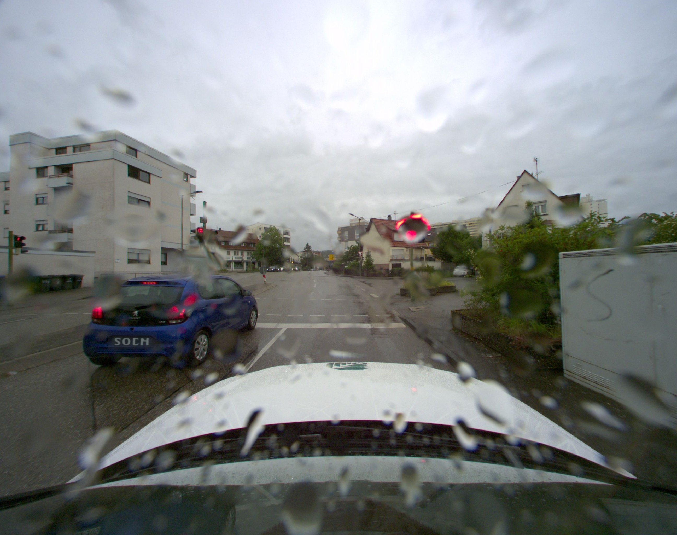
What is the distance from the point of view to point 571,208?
23.6 metres

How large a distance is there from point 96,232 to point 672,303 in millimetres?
35426

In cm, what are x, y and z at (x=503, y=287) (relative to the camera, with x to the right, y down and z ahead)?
(258, 34, 409)

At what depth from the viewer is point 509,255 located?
154 inches

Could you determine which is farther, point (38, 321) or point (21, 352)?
point (38, 321)

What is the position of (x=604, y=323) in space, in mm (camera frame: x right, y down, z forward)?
(2669, 575, 2588)

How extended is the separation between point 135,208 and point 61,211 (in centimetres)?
626

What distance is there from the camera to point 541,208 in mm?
25210

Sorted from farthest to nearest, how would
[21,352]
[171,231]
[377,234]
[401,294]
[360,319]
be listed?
1. [377,234]
2. [171,231]
3. [401,294]
4. [360,319]
5. [21,352]

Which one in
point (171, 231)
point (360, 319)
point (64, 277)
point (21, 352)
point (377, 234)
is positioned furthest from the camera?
point (377, 234)

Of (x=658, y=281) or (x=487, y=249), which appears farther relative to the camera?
(x=487, y=249)

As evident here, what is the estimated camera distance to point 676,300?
2038mm

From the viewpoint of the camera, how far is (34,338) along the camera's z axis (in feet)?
16.6

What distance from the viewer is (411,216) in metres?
10.0

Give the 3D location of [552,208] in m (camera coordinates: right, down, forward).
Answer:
(20.25, -5.46, 24.56)

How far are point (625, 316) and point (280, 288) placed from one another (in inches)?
641

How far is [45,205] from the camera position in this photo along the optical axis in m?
26.4

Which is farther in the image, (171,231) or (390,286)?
(171,231)

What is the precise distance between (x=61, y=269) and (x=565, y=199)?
130 ft

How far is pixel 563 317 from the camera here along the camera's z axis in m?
3.06

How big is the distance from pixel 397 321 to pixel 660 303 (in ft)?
16.7

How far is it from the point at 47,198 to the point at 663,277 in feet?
136

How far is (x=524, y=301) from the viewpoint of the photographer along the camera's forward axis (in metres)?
4.26
